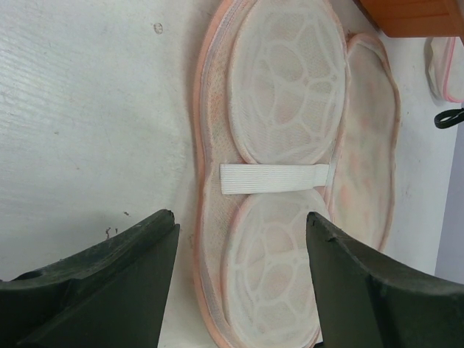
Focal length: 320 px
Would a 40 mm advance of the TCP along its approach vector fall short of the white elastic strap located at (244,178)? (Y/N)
Y
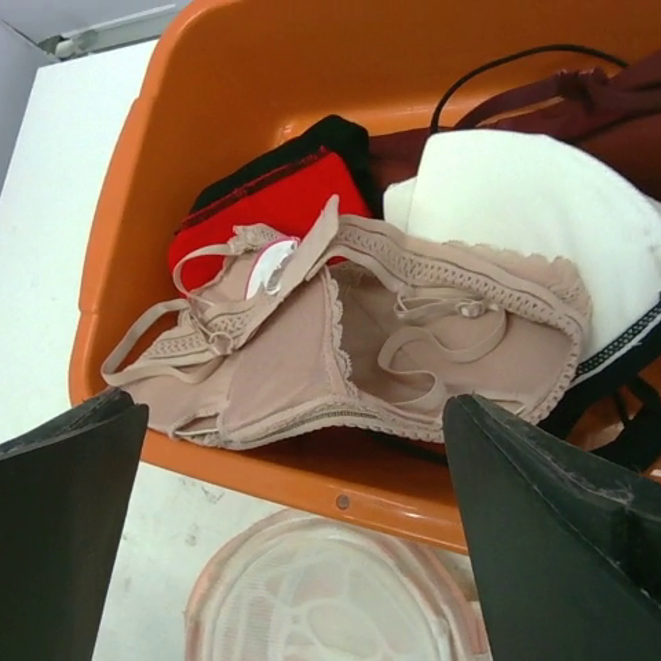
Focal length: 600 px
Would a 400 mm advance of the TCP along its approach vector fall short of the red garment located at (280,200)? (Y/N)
N
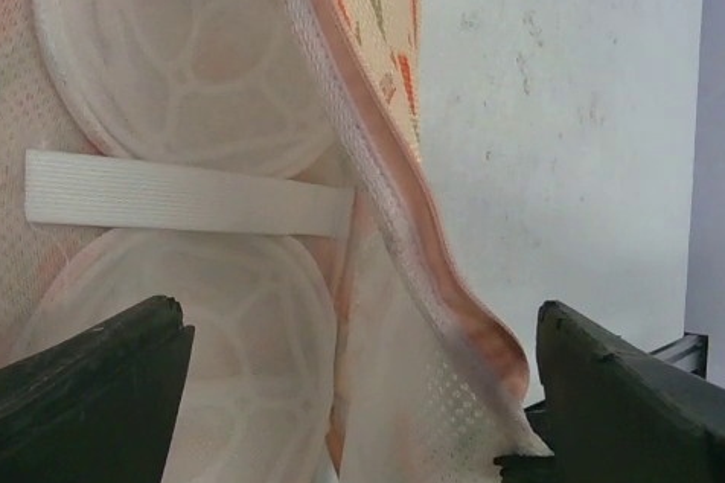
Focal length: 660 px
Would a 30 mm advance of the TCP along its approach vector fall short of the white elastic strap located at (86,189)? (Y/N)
Y
